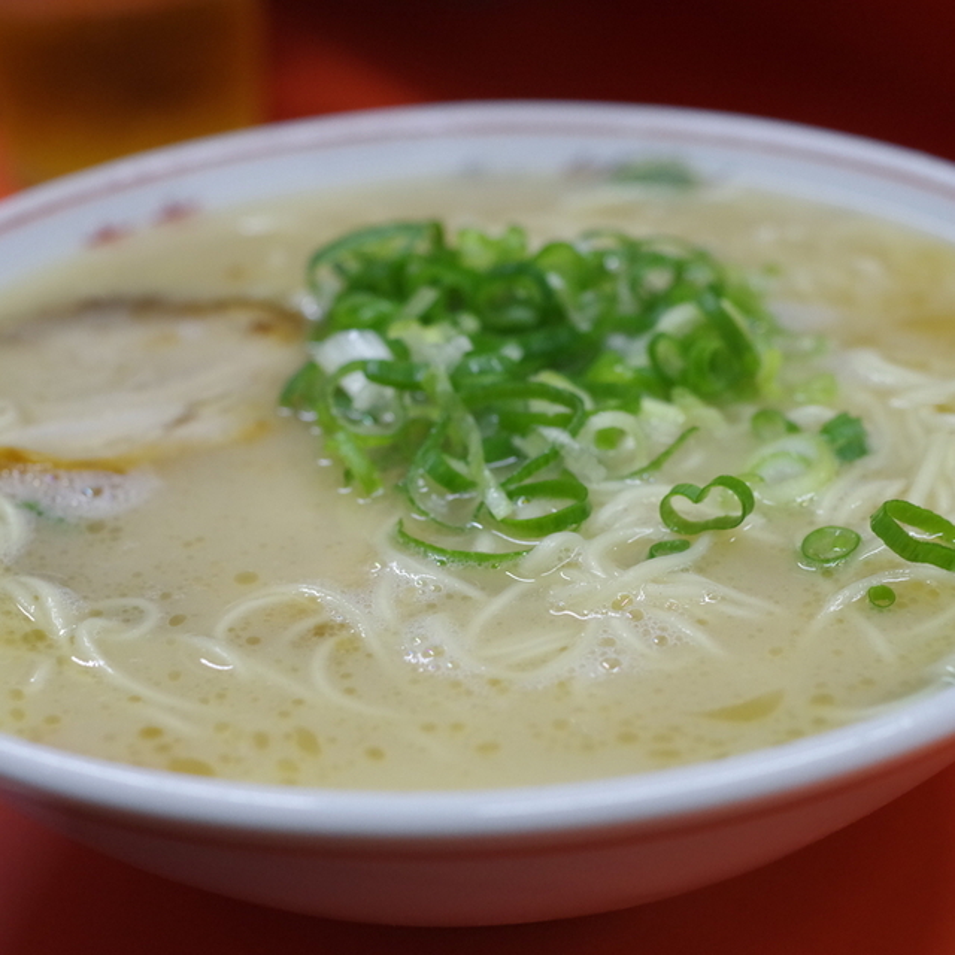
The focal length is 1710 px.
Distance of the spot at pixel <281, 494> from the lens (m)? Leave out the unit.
0.269
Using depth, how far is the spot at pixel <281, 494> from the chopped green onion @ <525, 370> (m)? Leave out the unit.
0.046
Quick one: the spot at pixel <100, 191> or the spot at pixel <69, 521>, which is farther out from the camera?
spot at pixel <100, 191>
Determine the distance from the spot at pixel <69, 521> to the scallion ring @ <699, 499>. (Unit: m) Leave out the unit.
0.096
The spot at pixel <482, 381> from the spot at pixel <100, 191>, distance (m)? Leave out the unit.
0.120
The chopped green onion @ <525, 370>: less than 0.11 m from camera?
nope
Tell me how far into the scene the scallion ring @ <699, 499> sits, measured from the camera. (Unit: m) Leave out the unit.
0.249
